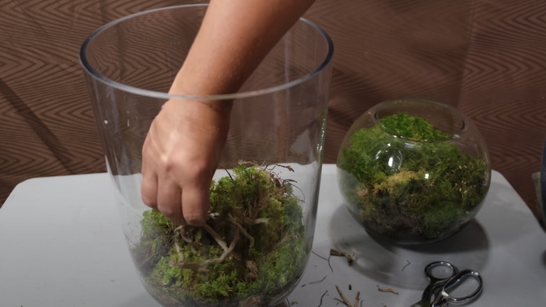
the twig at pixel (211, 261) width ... 0.05m
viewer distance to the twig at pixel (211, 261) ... 0.99m
